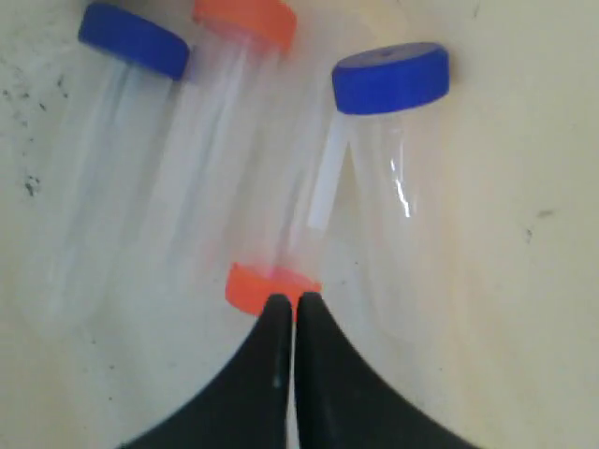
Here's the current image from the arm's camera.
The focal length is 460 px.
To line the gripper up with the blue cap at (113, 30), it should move 56 mm left and 72 mm up.
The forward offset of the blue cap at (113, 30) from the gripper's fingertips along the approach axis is 52 mm.
